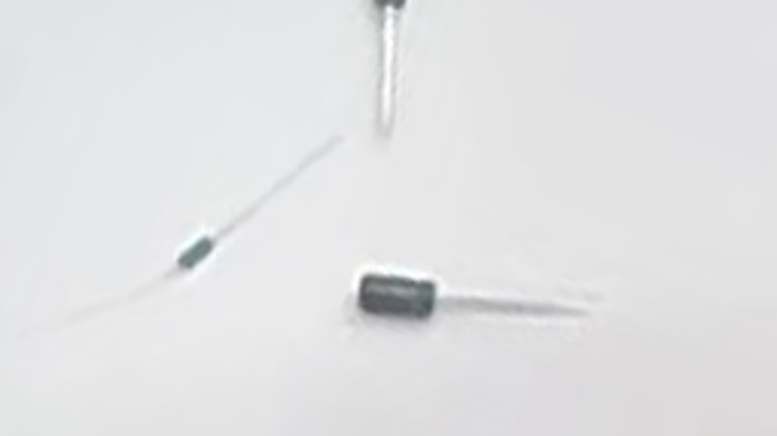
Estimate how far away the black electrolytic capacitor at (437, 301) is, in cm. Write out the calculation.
Opposite edges: (353, 292), (587, 314)
True size ≈ 3.4 cm
Apparent size = √((587 − 353)² + (314 − 292)²) = 235 px
Focal length ≈ 2270 px
Distance = focal length × true size / apparent size = 2270 × 3.4 / 235 = 32.8 cm
